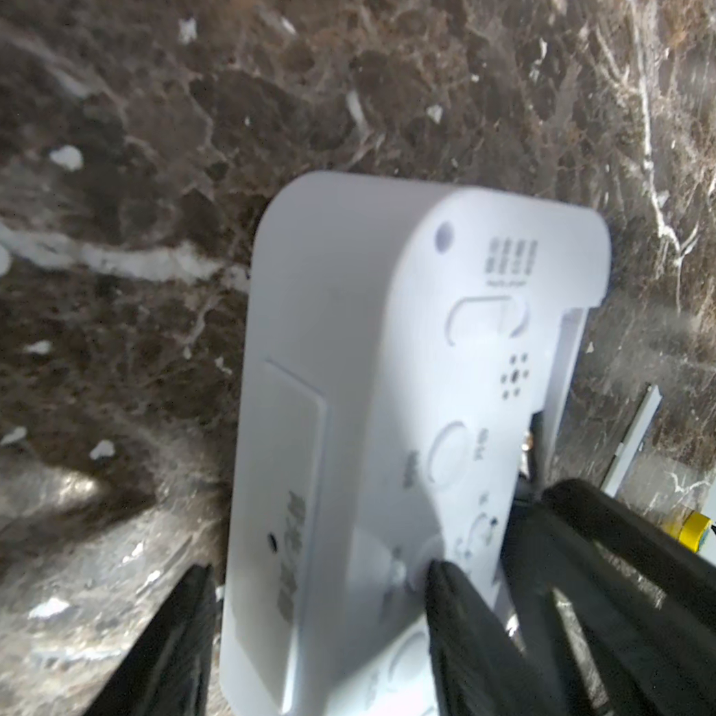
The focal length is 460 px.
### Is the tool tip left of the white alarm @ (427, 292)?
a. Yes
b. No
a.

